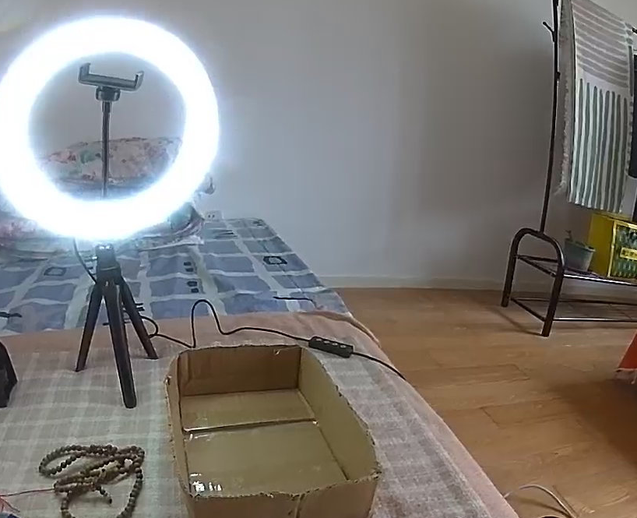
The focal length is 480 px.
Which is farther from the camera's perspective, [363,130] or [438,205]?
[438,205]

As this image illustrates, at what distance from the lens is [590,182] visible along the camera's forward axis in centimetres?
186.3

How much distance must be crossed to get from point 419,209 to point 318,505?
1877 millimetres

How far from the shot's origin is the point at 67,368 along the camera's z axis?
0.610 metres

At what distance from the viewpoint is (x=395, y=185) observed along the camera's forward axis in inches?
81.21

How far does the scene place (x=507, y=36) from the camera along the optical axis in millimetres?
2014

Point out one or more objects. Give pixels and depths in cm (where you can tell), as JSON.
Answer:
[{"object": "brown bead necklace", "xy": [96, 476]}, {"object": "open cardboard box", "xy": [267, 441], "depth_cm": 48.6}]

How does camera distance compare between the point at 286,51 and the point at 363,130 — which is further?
the point at 363,130

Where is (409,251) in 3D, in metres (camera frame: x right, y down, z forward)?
(0.411, -0.043, 2.162)

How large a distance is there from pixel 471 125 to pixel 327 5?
2.650 feet

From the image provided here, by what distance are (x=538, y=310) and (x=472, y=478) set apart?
1788mm

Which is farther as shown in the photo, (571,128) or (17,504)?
(571,128)

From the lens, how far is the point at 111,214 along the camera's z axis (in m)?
0.533

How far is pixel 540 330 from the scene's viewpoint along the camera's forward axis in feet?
6.116

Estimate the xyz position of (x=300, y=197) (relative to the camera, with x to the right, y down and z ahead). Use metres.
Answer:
(-0.069, -0.253, 1.962)

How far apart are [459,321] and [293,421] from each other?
4.789 feet

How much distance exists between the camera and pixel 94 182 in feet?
3.994

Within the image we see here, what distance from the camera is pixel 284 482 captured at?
423mm
